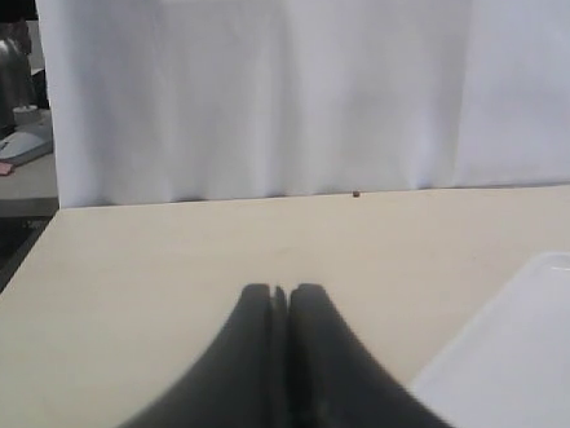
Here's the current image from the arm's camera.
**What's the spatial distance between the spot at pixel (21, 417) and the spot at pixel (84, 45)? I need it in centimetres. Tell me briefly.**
About 35.7 centimetres apart.

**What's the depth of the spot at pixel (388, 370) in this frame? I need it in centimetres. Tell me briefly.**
Roughly 43.8 centimetres from the viewpoint.

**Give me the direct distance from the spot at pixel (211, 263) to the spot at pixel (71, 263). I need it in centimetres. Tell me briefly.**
~13.4 centimetres

